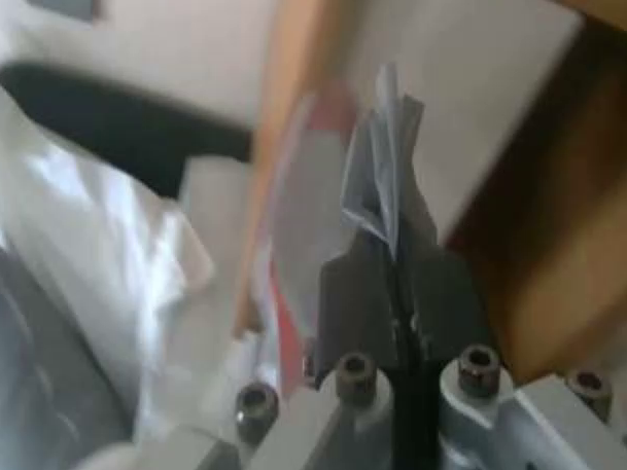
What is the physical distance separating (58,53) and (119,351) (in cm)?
33.8

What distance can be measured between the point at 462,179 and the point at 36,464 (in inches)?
16.57

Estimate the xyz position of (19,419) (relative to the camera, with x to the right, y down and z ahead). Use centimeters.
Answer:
(-26.8, 12.6, 46.7)

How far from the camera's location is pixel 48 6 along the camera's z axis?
2.292ft

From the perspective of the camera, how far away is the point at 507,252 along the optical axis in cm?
71.5

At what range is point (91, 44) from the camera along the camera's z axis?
73.9 centimetres

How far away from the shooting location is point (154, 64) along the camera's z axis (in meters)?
0.76

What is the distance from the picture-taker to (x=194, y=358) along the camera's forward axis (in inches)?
24.73

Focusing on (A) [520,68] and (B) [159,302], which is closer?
(A) [520,68]

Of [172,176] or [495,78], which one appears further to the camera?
[172,176]

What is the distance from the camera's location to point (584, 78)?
61.2cm

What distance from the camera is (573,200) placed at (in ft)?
1.97

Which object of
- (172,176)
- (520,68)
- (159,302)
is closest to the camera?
(520,68)

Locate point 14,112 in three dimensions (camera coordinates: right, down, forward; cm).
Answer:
(-42.4, -13.1, 73.2)

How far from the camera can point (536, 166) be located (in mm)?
678

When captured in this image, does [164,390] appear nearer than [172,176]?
Yes

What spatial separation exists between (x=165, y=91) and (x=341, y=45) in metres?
0.53

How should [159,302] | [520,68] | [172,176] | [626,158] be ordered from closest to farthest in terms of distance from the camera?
[520,68] → [626,158] → [159,302] → [172,176]

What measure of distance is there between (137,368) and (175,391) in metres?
0.15

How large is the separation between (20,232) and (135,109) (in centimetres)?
20.9

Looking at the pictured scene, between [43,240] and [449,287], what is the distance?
0.73m

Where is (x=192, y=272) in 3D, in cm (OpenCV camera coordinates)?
(-15.6, 3.6, 65.4)

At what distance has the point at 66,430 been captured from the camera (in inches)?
19.16
